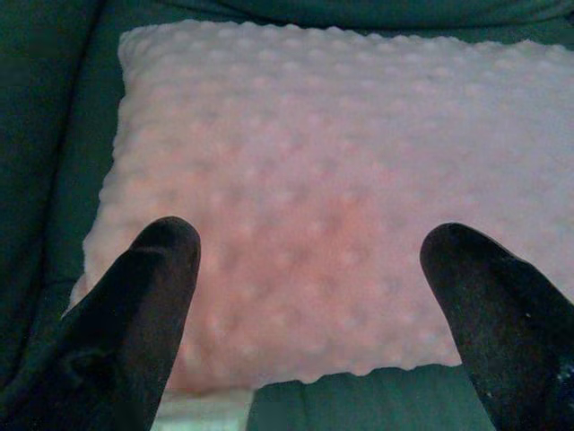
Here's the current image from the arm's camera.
Checking: how far is the point at column 49, row 196 from the point at column 396, row 128? [cm]
=> ~21.0cm
Distance of the point at column 396, row 128 from the lens? [cm]
=> Maybe 17.5cm.
camera to the point at column 49, row 196 distance pls
[cm]
=> Close to 22.5cm.
From the camera's point of view, is the point at column 282, row 408 more than 27cm away?
=> No
I'd like to know which is nearer the camera: the point at column 22, row 335 or the point at column 173, row 282.
=> Going with the point at column 173, row 282.
I want to know how far the point at column 390, row 204 is from the camera. [cm]
=> Roughly 16.0cm from the viewpoint.
Camera distance of the point at column 378, row 394? [cm]
=> It's 21.4cm away.
